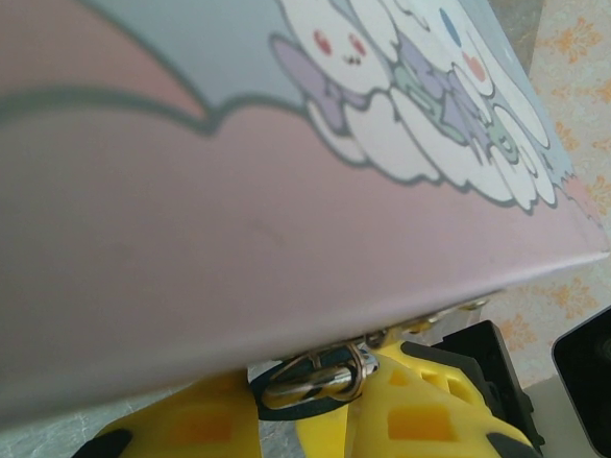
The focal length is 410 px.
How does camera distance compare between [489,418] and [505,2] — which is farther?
[505,2]

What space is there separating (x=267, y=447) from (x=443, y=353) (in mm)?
100

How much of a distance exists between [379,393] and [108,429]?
46 millimetres

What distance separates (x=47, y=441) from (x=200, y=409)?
112 millimetres

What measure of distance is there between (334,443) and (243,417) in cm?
5.9

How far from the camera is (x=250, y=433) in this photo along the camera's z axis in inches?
2.48

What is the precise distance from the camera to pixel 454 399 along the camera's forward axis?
73 millimetres

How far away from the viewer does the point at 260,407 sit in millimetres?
75

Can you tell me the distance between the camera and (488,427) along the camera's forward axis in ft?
0.211

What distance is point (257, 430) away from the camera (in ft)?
0.212

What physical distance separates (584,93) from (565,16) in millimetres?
115

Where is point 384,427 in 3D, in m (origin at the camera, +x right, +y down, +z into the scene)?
(0.013, 0.032, 0.066)

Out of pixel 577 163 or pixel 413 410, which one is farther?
pixel 577 163

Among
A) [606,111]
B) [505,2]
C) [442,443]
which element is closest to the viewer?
[442,443]

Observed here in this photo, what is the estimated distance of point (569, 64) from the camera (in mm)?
575

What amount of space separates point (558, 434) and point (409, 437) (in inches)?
4.90

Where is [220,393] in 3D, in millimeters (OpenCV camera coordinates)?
(-16, 31, 76)

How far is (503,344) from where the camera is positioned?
18.1 centimetres

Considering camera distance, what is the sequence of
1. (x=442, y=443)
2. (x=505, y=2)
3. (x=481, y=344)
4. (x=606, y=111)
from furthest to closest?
(x=606, y=111) > (x=505, y=2) > (x=481, y=344) > (x=442, y=443)

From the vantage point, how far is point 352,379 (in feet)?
0.249

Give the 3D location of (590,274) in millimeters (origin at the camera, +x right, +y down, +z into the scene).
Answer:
(389, 63, 558)

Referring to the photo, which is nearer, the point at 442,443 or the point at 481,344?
the point at 442,443

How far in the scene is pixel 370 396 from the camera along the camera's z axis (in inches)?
2.93
